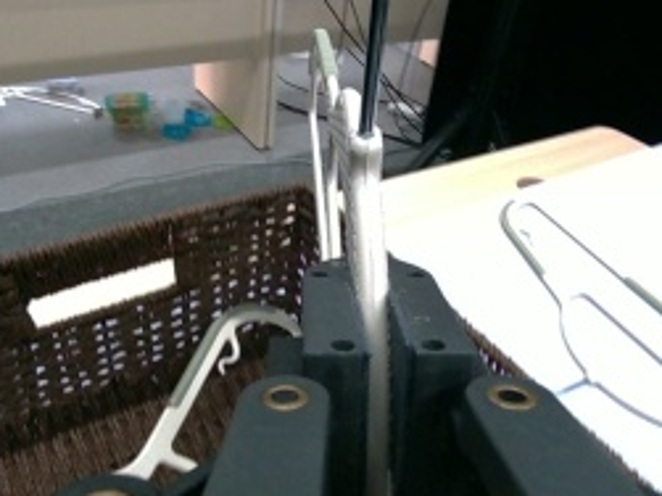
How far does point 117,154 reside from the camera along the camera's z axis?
182.4 centimetres

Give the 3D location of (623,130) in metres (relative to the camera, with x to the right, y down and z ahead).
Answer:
(0.690, -0.276, 1.371)

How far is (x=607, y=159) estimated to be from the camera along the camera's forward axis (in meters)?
0.738

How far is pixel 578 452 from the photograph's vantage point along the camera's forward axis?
6.1cm

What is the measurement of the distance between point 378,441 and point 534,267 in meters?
0.451

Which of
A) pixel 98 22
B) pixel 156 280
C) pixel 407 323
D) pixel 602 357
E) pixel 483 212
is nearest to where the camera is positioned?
pixel 407 323

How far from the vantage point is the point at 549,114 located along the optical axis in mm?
1522

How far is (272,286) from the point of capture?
0.373 meters

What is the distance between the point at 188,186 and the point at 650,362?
4.881 feet

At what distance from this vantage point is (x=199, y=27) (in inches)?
63.11

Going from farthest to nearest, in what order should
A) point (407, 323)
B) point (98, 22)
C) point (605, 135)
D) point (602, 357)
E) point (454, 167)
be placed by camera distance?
point (98, 22), point (605, 135), point (454, 167), point (602, 357), point (407, 323)

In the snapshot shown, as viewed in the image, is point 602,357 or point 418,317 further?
point 602,357

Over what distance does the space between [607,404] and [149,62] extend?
1518mm

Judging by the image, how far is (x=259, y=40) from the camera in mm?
1719

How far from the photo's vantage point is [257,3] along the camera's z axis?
164.5 cm

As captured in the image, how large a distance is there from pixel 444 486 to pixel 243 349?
0.301 meters

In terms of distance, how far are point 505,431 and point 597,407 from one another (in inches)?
14.69

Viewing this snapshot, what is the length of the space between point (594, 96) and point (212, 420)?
1368 millimetres

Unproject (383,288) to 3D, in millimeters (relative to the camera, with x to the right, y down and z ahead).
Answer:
(9, 7, 96)

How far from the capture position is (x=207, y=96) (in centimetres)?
217.6

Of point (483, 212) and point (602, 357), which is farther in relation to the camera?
point (483, 212)

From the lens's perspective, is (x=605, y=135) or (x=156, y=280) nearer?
(x=156, y=280)

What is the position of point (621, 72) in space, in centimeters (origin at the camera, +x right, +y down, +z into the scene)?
(66.9, -40.4, 134.3)
